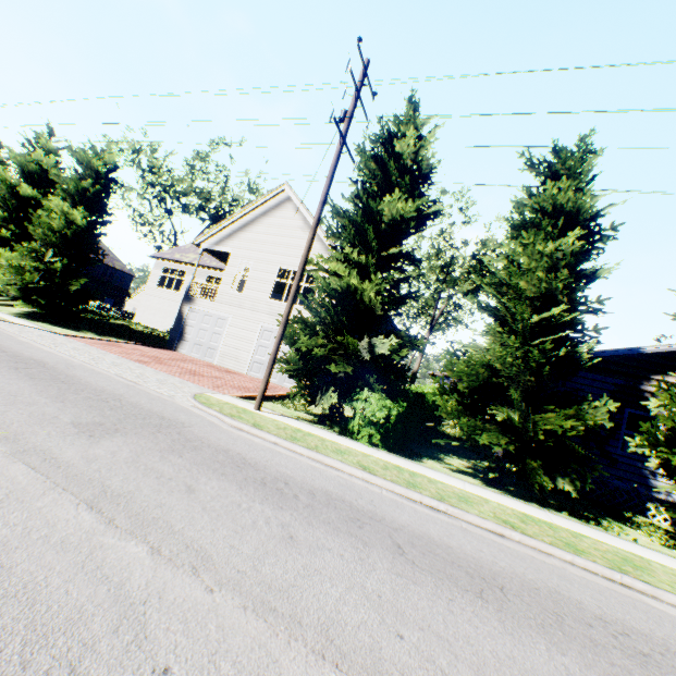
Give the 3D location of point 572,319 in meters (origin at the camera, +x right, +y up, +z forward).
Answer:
(6.32, 0.50, 9.45)

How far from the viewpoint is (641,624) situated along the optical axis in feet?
12.6

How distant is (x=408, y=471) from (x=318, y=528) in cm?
452

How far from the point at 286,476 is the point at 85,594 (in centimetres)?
342

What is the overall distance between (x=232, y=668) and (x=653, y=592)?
237 inches

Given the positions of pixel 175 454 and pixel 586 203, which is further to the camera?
pixel 586 203

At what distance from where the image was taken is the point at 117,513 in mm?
2933

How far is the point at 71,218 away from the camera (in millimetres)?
18300

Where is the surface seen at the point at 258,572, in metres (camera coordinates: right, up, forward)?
(-0.62, -1.83, 2.71)

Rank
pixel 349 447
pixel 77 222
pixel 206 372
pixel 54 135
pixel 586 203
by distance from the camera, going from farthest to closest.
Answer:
1. pixel 54 135
2. pixel 77 222
3. pixel 206 372
4. pixel 586 203
5. pixel 349 447

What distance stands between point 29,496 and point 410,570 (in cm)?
344

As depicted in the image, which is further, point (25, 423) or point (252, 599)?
point (25, 423)

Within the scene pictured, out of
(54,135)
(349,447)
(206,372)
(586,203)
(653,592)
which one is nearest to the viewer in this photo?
(653,592)

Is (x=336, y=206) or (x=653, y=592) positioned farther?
(x=336, y=206)

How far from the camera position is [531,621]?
3.20 m

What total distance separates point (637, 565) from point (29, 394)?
33.5ft

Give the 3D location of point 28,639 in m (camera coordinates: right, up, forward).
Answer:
(-1.48, -1.44, 1.65)

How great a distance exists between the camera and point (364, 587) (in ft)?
9.62

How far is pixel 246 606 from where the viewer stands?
90.4 inches

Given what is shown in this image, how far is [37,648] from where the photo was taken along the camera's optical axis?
1624mm

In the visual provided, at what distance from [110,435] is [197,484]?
1.70 metres

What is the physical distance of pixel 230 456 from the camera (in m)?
5.43

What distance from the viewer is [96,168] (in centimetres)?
1936
